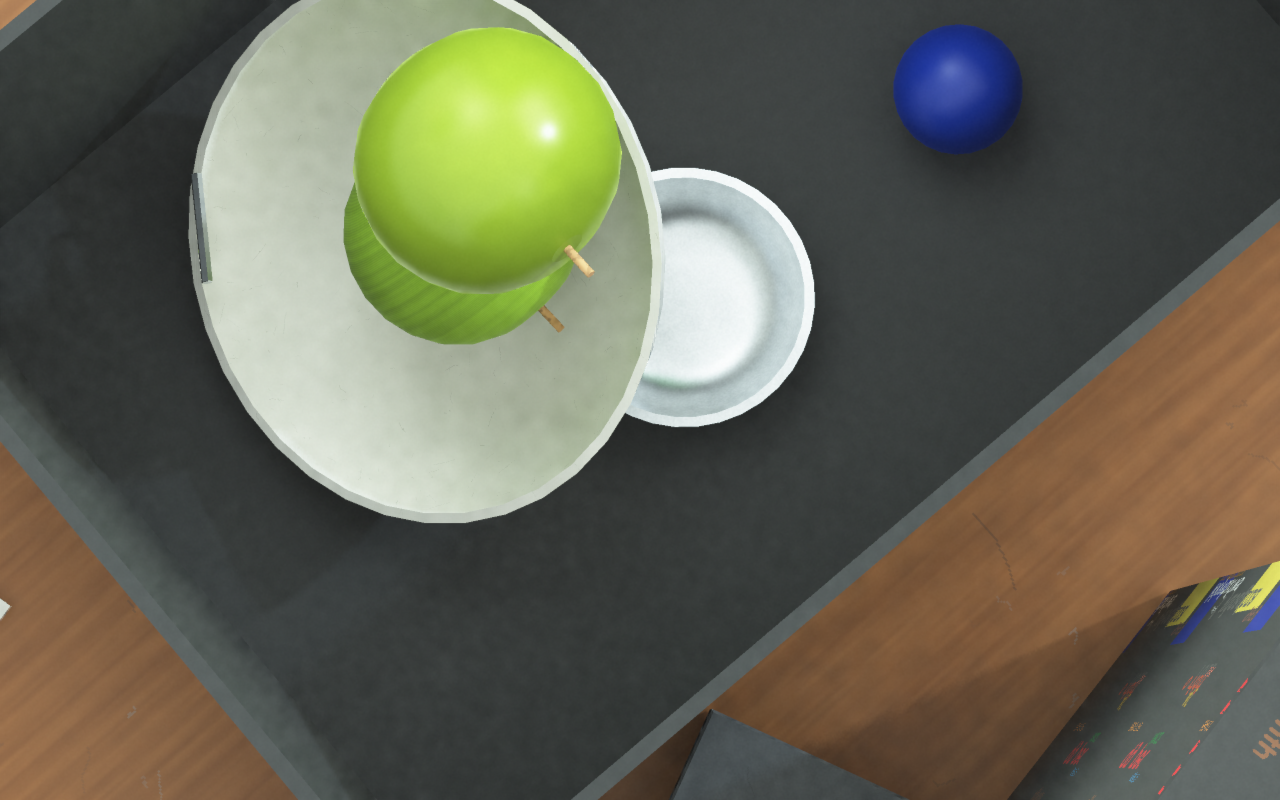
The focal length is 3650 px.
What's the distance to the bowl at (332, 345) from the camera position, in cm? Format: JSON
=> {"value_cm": 113.5}
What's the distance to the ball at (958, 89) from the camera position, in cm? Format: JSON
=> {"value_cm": 110.6}
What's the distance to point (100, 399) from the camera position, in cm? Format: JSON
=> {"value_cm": 113.7}
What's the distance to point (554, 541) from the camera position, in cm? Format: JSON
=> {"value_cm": 113.3}
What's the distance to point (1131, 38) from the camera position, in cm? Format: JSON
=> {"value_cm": 114.7}
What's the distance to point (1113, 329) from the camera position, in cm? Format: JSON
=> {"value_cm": 113.9}
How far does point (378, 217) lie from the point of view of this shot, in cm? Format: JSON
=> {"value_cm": 99.2}
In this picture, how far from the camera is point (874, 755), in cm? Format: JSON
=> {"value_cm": 113.0}
